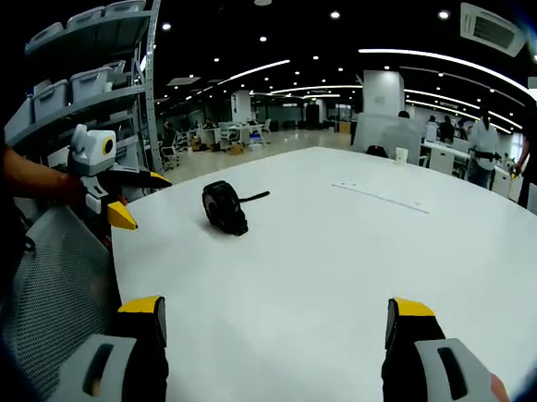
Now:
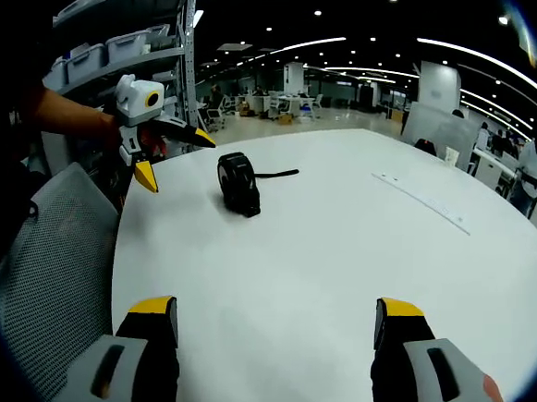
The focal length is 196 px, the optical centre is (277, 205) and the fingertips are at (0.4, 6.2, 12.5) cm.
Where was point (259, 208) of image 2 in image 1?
[247, 227]
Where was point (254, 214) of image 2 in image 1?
[243, 233]
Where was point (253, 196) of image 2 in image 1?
[240, 217]
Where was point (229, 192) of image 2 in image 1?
[217, 217]
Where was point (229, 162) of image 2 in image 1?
[215, 190]
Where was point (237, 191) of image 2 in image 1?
[224, 215]
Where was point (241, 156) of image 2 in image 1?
[224, 184]
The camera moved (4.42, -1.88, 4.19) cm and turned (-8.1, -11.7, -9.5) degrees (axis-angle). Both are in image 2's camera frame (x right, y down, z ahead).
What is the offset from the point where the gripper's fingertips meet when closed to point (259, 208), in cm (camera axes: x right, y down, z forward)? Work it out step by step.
In image 1: (247, 227)
Lens distortion: small
Corrected for the turn = (247, 227) rotated by (8.1, 11.7, 9.5) degrees = (286, 197)
Disparity in x = 286 - 259 = 27 px
Pixels from centre = 286 - 277 = 9 px
Depth = (focal length × move right - pixels from centre × move ahead) / disparity = (196 × 4.42 - 9 × 4.19) / 27 = (866.32 - 37.71) / 27 = 828.61 / 27 = 30.7 cm
Right of the camera = (x - centre x) × depth / focal length = (259 - 277) × 30.7 / 196 = -2.8 cm
Down from the camera = (y - centre y) × depth / focal length = (208 - 205) × 30.7 / 196 = 0.5 cm
From the fingertips = (right, down, depth) - fingertips = (-2.8, 0.5, 30.7) - (0.4, 6.2, 12.5) = (-3.2, -5.7, 18.2) cm
Between the fingers? no
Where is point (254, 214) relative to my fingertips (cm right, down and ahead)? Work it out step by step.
In image 1: (243, 233)
Lens distortion: small
Corrected for the turn = (243, 233) rotated by (8.1, 11.7, 9.5) degrees = (282, 202)
Disparity in x = 282 - 254 = 28 px
Pixels from centre = 282 - 277 = 5 px
Depth = (focal length × move right - pixels from centre × move ahead) / disparity = (196 × 4.42 - 5 × 4.19) / 28 = (866.32 - 20.95) / 28 = 845.37 / 28 = 30.2 cm
Right of the camera = (x - centre x) × depth / focal length = (254 - 277) × 30.2 / 196 = -3.5 cm
Down from the camera = (y - centre y) × depth / focal length = (214 - 205) × 30.2 / 196 = 1.4 cm
From the fingertips = (right, down, depth) - fingertips = (-3.5, 1.4, 30.2) - (0.4, 6.2, 12.5) = (-3.9, -4.8, 17.7) cm
Between the fingers? no
